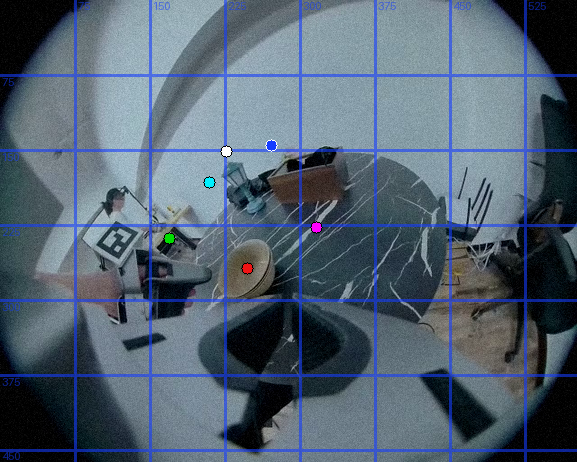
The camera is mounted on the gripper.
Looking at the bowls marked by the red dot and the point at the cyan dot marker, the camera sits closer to the bowls marked by the red dot.
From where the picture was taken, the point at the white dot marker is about 74.9 cm away.
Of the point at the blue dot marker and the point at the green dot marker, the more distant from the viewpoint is the point at the green dot marker.
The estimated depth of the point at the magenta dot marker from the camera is 30.0 cm.
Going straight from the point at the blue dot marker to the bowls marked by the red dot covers 64.5 cm.
